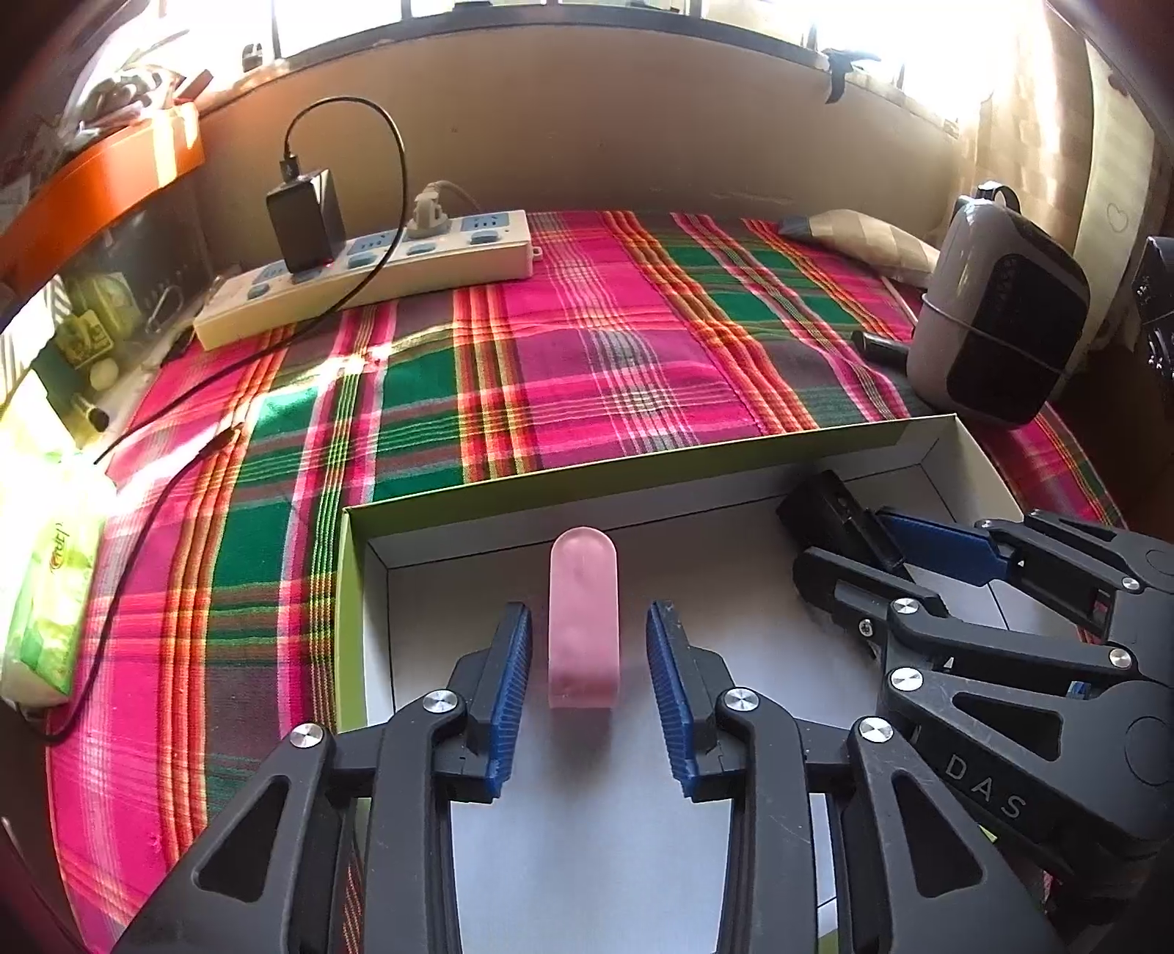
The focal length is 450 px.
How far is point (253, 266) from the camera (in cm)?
34.3
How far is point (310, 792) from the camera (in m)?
0.050
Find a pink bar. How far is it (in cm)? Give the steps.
Location: (585, 588)
Endpoints: (584, 527), (584, 707)
Span in pixels = 707 - 527 = 180 px
True span ≈ 4.7 cm
Depth = focal length · true span / span in pixels = 450 · 4.7 / 180 = 11.8 cm
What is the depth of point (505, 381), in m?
0.197
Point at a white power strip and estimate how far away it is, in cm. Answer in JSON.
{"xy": [478, 249], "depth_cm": 23.9}
